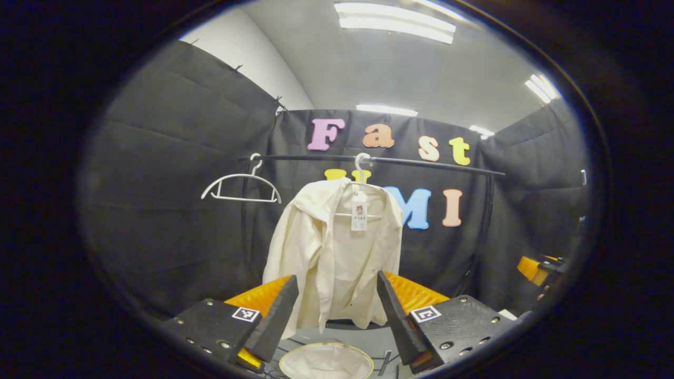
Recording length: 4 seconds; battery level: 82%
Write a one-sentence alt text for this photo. A fisheye view from a gripper shows a cream garment hanging on a rail in front of black curtains with colourful letters.
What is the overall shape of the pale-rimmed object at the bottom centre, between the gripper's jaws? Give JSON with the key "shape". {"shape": "oval"}
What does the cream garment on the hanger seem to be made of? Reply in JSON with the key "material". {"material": "fabric"}
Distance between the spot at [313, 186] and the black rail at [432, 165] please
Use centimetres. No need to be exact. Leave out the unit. 35
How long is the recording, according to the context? The recording is 4 seconds long.
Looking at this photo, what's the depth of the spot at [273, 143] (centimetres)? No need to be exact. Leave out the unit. 133
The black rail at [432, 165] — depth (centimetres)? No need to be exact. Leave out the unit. 44
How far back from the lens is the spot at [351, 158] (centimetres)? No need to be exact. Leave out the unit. 49
